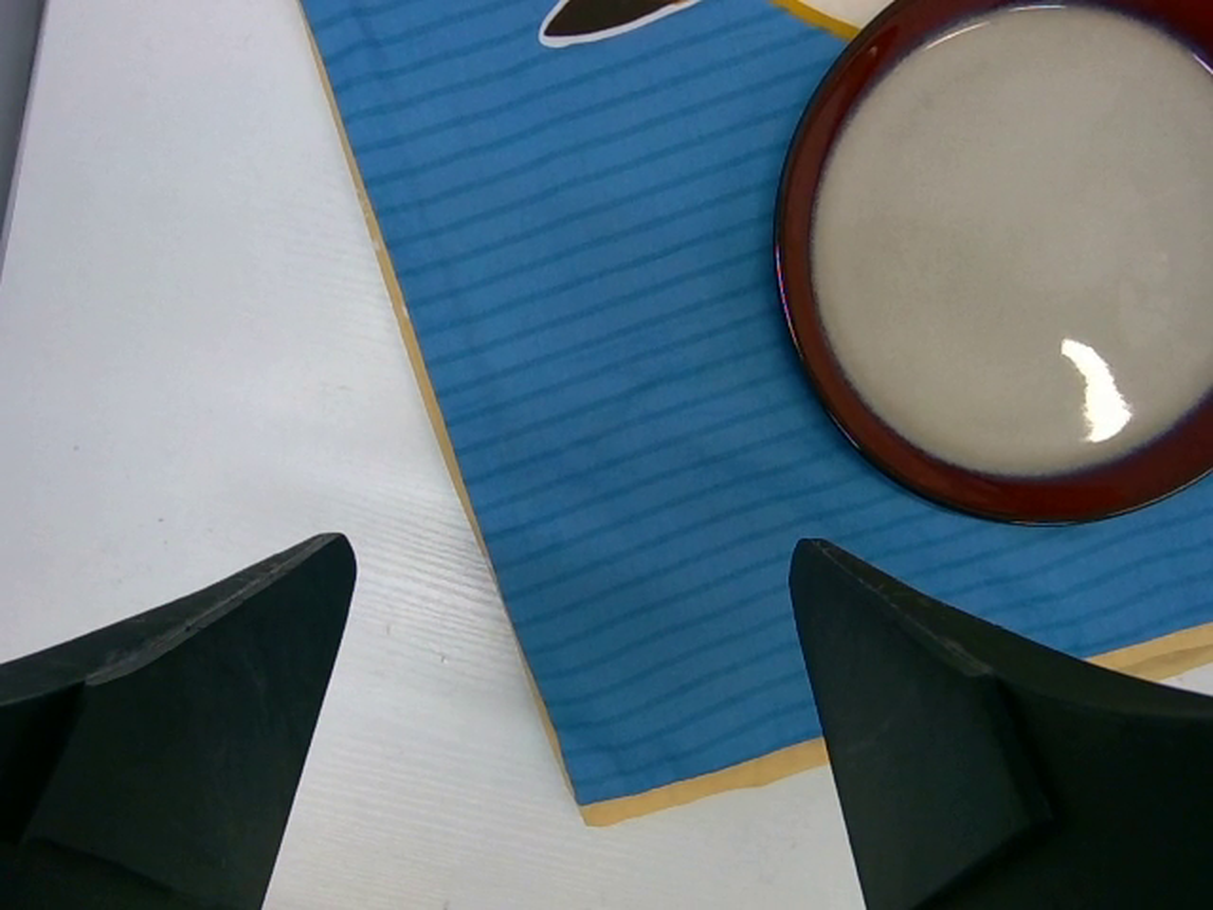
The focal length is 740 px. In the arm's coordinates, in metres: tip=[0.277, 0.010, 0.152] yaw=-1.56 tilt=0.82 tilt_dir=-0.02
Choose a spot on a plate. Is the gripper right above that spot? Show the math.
Plate: pixel (1003, 247)
Where the gripper would land: (575, 489)
Gap right in the picture ≈ 0.159 m
Gap up in the picture ≈ 0.091 m
Picture right, in the arm's axes = (cos(yaw), sin(yaw)) = (cos(-1.56), sin(-1.56)) = (0.011, -1.000)
Picture up, in the arm's axes = (-sin(yaw), cos(yaw)) = (1.000, 0.011)
Move = gap right * picture right + gap up * picture up = 0.159 * (0.011, -1.000) + 0.091 * (1.000, 0.011) = (0.093, -0.158) m
New position = tip + move = (0.277, 0.010) + (0.093, -0.158) = (0.370, -0.148) m
Distance to move = sqrt(0.093^2 + (-0.158)^2) = 0.183 m
Lined up (within 0.02 m)? 0.183 >= 0.02, so no
